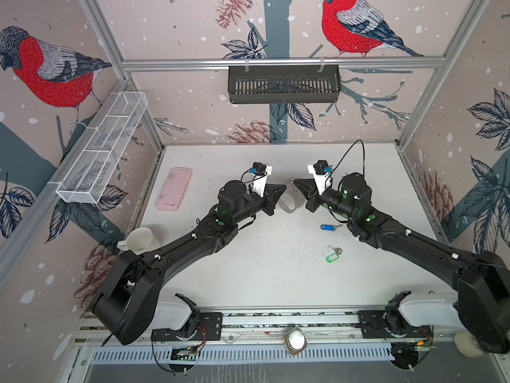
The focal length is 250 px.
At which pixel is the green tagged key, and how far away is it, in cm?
(332, 257), 88.3 cm
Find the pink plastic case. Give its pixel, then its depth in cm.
(170, 197), 103.0 cm
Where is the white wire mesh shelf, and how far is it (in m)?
(114, 127), 0.879 m
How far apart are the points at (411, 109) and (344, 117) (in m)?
0.290
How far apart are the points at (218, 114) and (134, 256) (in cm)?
82.4
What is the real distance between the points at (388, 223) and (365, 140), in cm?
77.4
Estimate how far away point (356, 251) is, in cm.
89.3
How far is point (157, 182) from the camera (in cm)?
112.1
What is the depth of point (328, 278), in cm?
84.2
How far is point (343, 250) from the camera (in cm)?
89.4
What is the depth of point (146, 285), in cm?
42.1
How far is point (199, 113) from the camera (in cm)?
116.9
